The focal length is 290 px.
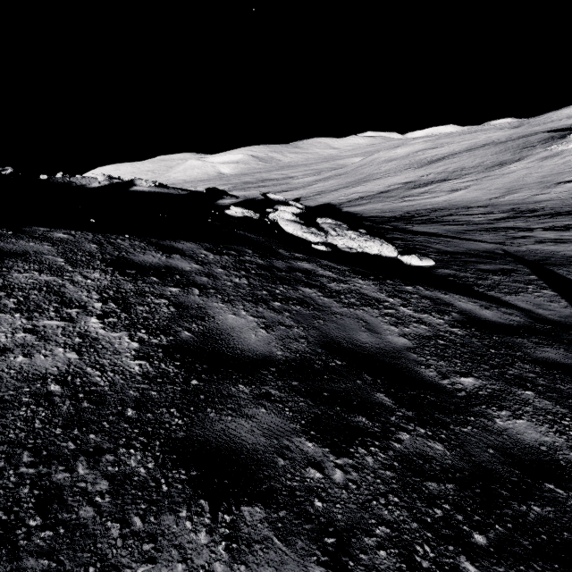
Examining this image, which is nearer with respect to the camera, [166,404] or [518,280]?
[166,404]

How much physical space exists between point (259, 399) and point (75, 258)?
11.3ft

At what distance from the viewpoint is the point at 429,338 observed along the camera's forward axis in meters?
4.02

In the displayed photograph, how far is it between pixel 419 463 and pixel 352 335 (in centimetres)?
179

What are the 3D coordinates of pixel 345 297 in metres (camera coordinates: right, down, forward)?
(1.01, 0.19, 4.84)

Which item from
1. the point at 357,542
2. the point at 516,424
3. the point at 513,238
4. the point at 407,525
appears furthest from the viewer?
the point at 513,238

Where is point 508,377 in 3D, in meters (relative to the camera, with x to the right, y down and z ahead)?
(2.55, 1.05, 3.27)

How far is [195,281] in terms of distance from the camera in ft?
13.8

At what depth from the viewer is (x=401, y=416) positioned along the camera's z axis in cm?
250

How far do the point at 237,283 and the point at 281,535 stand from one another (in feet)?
10.8

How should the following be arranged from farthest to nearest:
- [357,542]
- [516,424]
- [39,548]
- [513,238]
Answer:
[513,238] → [516,424] → [357,542] → [39,548]

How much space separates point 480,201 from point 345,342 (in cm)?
2395

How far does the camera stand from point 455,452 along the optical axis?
7.30 ft

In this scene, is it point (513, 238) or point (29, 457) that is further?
point (513, 238)

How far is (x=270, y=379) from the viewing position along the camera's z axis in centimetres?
269

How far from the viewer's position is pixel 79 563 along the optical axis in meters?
1.27

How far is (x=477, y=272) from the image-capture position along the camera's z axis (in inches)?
302

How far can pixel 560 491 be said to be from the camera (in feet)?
6.72

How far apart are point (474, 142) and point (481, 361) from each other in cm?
6874

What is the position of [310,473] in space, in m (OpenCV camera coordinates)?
(0.16, 1.22, 1.86)

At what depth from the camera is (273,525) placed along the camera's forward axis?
5.05 feet

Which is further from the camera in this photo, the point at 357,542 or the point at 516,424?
the point at 516,424

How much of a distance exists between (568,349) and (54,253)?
7428 millimetres
